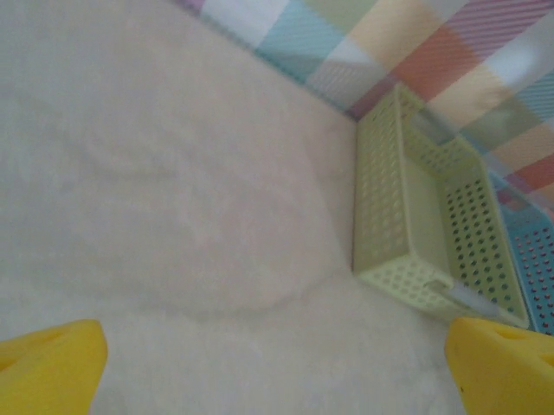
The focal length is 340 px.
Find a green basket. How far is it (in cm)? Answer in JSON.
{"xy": [431, 246], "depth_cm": 49.0}
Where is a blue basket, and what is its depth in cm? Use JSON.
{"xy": [530, 228], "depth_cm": 63.3}
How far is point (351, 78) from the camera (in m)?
0.504
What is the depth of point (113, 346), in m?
0.217
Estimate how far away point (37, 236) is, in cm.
21.8
